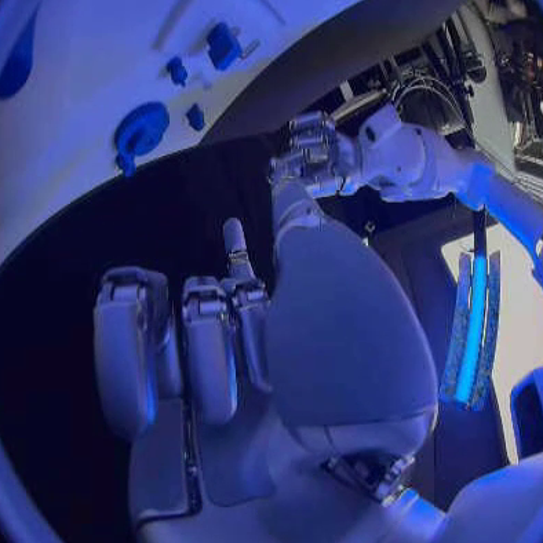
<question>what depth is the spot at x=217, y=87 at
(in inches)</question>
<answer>7.2 in.</answer>
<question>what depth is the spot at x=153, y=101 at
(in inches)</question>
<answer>5.1 in.</answer>
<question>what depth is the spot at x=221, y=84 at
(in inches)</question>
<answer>7.1 in.</answer>
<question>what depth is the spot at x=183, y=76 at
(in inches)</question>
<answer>4.4 in.</answer>
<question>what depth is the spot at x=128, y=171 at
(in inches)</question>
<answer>6.7 in.</answer>
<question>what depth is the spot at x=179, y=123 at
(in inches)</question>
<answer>8.0 in.</answer>
